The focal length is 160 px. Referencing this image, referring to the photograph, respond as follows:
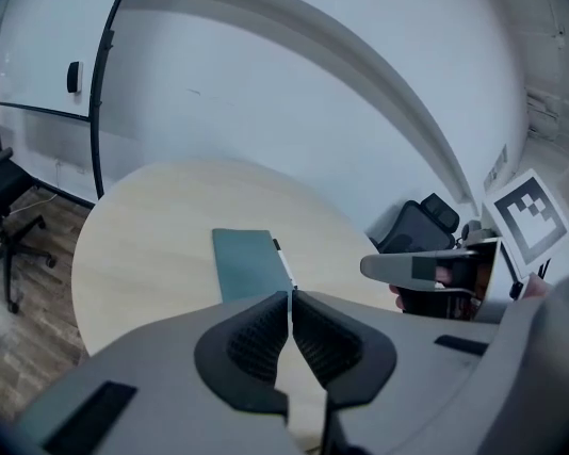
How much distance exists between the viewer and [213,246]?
37.5 cm

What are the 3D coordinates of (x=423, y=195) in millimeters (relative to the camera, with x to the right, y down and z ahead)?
(1290, -274, 1185)

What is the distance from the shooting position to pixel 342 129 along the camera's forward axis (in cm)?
78.0

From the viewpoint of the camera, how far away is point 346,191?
3.494 ft

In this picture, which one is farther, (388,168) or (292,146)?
(388,168)

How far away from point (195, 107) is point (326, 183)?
88.0 centimetres

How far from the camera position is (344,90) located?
2.083 feet

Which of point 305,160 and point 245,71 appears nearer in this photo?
point 245,71

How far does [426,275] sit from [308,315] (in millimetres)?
106

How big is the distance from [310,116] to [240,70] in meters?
0.42

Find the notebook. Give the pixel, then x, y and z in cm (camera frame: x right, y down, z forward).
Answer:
(245,265), at (-9.1, 9.1, 37.3)

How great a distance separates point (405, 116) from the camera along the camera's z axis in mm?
729

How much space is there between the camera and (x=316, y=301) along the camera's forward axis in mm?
94

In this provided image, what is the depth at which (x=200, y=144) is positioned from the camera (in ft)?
2.47

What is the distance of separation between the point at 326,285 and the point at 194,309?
332mm

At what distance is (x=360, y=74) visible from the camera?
1.882ft

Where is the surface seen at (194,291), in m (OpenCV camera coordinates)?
(-0.174, 0.126, 0.284)

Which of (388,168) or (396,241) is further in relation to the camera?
(396,241)
